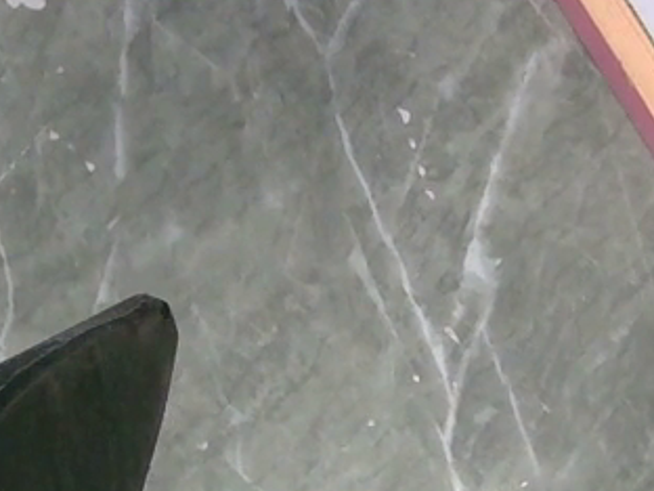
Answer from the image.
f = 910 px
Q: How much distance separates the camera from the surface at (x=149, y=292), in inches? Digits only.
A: 13
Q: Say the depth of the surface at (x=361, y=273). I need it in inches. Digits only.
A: 13
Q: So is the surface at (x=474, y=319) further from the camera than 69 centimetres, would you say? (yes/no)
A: no
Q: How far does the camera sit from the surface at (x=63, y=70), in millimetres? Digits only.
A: 325
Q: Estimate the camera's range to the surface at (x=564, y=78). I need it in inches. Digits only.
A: 13
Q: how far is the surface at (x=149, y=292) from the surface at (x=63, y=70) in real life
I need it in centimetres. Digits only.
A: 8
